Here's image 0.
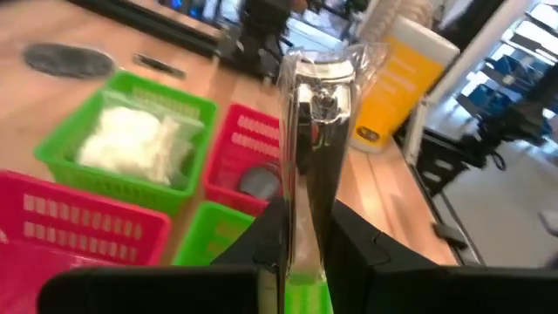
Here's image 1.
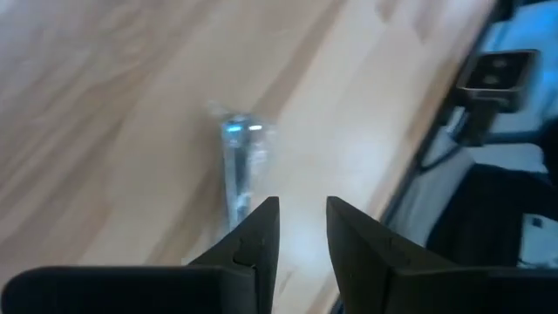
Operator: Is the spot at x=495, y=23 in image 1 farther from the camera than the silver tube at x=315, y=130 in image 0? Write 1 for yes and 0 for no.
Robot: 1
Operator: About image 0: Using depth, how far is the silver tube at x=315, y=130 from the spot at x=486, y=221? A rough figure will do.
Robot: 2791 mm
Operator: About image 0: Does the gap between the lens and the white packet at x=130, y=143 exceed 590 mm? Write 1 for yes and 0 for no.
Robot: 0
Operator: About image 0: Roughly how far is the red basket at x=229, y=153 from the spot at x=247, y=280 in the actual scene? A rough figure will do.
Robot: 337 mm
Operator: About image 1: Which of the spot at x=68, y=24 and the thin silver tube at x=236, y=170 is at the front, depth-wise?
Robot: The spot at x=68, y=24
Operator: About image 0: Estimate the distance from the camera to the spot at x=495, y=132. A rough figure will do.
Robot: 642 mm
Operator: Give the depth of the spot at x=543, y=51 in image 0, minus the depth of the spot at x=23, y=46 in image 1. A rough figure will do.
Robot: 3544 mm
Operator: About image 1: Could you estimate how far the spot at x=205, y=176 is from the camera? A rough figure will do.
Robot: 140 mm
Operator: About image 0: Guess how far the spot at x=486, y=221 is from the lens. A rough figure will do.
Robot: 2261 mm
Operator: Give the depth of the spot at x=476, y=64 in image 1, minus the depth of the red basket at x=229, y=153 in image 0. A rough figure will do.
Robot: -118 mm
